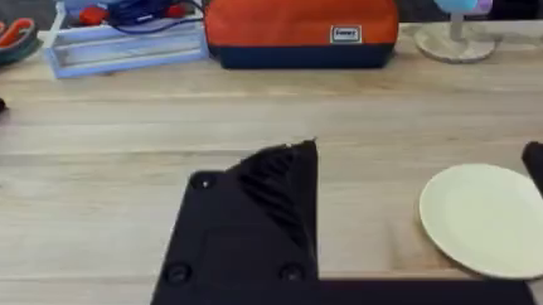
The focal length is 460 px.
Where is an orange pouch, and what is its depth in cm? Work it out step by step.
Location: (297, 23)
Endpoints: (204, 22), (397, 22)
Size in the image = 397 - 204 = 193 px
Physical size ≈ 23.1 cm
Distance from the camera = focal length * physical size / size in the image = 460 * 23.1 / 193 = 55.1 cm
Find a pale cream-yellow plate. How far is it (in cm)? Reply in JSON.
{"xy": [490, 226], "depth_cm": 36.1}
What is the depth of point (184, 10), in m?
0.591
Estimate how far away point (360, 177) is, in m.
0.412
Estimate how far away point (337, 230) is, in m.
0.365
